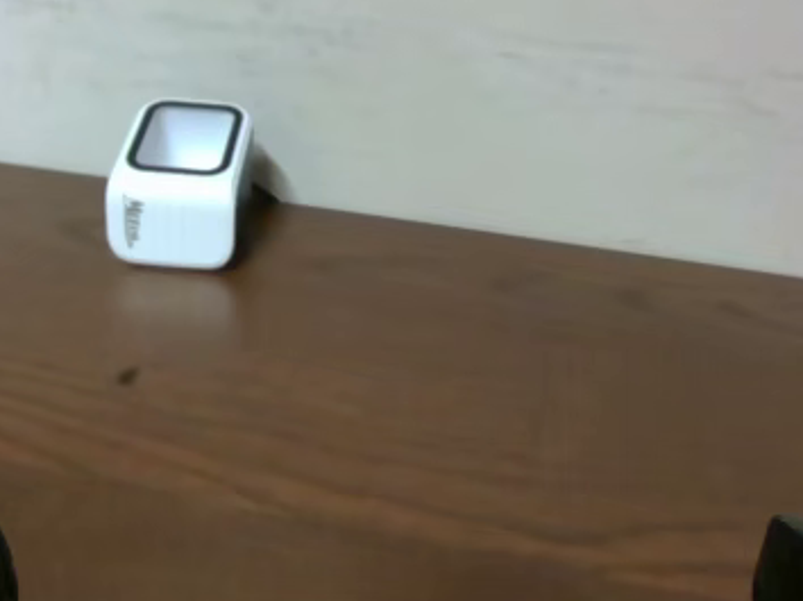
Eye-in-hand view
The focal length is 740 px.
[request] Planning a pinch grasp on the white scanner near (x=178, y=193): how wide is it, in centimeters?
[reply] about 9.1 cm
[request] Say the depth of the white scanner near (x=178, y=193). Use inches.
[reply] about 19.0 in
